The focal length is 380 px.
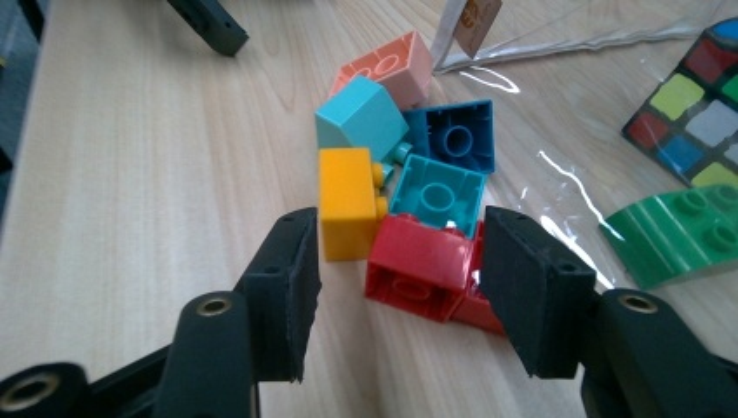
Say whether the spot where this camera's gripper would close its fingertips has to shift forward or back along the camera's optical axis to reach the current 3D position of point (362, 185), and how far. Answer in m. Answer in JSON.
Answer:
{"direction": "forward", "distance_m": 0.020}

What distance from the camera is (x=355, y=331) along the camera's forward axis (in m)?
0.137

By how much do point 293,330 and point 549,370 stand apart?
5.0cm

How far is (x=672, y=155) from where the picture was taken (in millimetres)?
180

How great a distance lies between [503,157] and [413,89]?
0.056m

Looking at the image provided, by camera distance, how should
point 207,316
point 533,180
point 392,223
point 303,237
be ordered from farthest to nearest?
point 533,180
point 392,223
point 303,237
point 207,316

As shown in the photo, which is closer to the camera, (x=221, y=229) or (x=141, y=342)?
(x=141, y=342)

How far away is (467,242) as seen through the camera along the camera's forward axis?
122 millimetres

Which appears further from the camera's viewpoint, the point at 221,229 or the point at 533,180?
the point at 533,180

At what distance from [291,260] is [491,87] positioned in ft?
0.588

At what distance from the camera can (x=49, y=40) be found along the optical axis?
220 millimetres

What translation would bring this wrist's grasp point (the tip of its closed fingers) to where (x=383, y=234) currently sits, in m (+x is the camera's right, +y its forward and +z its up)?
(-0.004, 0.010, -0.002)

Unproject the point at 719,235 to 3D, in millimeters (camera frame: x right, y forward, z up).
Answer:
(131, 140, -10)

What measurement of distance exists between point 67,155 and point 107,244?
0.188 ft

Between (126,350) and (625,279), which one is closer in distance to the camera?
(126,350)

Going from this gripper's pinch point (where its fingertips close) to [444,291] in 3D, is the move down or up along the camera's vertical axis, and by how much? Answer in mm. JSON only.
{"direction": "down", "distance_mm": 22}

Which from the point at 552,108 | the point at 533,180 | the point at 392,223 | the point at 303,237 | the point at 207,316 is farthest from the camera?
the point at 552,108

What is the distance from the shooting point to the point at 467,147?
165 mm

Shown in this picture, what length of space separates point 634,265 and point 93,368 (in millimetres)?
203

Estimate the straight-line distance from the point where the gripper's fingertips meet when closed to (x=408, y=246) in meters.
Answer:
0.011

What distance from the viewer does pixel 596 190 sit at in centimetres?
17.6

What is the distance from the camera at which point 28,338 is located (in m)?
0.130

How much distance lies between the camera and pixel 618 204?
0.565ft

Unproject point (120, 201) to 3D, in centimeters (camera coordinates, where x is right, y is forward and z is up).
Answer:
(-10.6, 16.2, 0.3)

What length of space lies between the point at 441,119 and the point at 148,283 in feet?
0.441

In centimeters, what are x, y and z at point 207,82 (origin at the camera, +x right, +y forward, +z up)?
(-8.7, 20.6, 6.9)

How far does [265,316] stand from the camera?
70 mm
